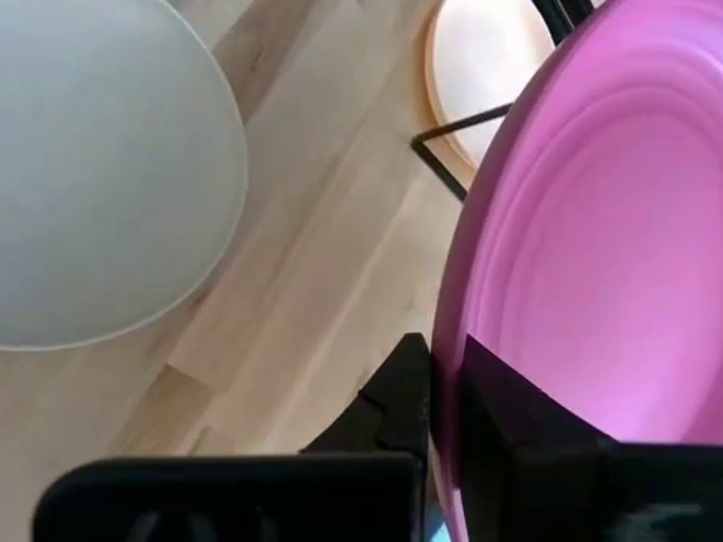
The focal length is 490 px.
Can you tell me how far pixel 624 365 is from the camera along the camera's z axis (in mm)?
150

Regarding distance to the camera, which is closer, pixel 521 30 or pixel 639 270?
pixel 639 270

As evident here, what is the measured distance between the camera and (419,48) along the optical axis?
0.415 m

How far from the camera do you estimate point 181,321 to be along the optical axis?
12.17 inches

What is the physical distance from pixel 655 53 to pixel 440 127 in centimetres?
31.2

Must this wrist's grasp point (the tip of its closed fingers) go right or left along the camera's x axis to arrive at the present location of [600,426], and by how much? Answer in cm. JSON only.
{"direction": "right", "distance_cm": 5.8}

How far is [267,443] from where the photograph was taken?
1.128 feet

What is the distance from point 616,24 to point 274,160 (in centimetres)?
26.0

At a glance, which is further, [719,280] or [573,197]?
[719,280]

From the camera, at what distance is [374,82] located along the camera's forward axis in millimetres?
389

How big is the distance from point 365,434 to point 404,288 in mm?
352

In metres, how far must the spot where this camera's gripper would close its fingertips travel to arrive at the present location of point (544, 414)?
0.042

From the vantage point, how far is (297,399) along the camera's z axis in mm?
356

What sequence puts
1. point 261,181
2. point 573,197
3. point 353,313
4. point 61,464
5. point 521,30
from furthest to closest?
point 521,30 → point 353,313 → point 261,181 → point 61,464 → point 573,197

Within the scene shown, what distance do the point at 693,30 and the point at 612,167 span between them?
42 millimetres

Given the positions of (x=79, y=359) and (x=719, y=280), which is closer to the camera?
(x=719, y=280)

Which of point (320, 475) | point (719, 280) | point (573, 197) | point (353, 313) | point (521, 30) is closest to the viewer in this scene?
point (320, 475)

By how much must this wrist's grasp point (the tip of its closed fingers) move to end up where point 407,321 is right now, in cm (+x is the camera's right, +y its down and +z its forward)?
(2.2, 2.4, 30.7)

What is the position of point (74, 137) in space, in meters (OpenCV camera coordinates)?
(-0.156, -0.073, 0.273)

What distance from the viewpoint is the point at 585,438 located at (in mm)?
60

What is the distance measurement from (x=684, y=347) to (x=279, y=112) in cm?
28.3

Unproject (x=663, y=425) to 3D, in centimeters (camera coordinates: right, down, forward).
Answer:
(10.5, 5.4, 16.3)

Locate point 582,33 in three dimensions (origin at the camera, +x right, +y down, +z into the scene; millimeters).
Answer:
(48, -52, 104)

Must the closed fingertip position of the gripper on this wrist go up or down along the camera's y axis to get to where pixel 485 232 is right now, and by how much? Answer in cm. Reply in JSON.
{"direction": "up", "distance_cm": 2.6}

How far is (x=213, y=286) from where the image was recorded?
0.320 meters

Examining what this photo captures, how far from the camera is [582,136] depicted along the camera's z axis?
0.125m

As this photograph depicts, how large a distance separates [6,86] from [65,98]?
0.025 metres
